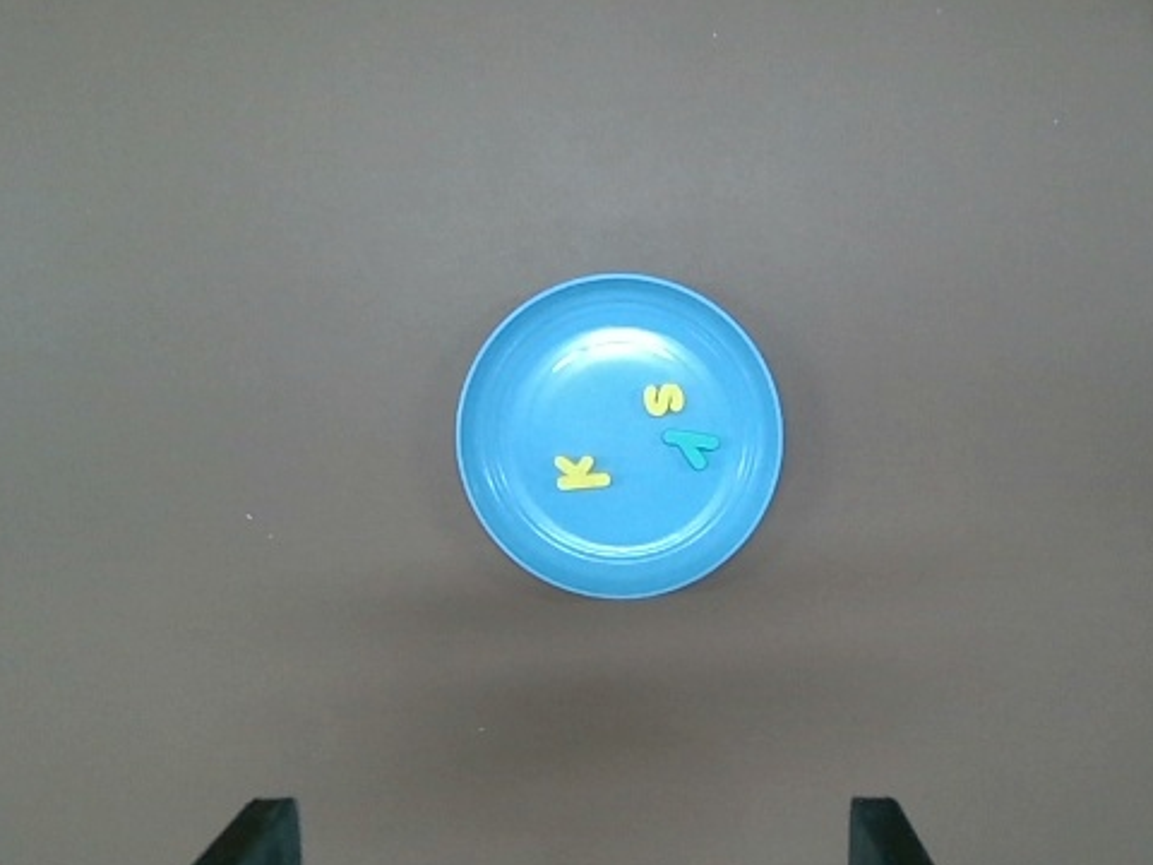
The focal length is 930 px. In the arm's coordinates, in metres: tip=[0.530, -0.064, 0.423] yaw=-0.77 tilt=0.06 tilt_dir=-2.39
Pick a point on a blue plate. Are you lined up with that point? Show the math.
Blue plate: pixel (580, 347)
Spot straight below the gripper: (622, 469)
Offset right in the image ≈ -0.024 m
Offset up in the image ≈ 0.075 m
Image right, in the arm's axes = (cos(yaw), sin(yaw)) = (cos(-0.77), sin(-0.77)) = (0.718, -0.696)
Image up, in the arm's axes = (-sin(yaw), cos(yaw)) = (0.696, 0.718)
Move = offset right × image right + offset up × image up = -0.024 × (0.718, -0.696) + 0.075 × (0.696, 0.718) = (0.035, 0.071) m
New position = tip + move = (0.530, -0.064) + (0.035, 0.071) = (0.565, 0.007) m
Distance to move = √(0.035² + 0.071²) = 0.079 m
Lined up (within 0.02 m)? 0.079 ≥ 0.02, so no
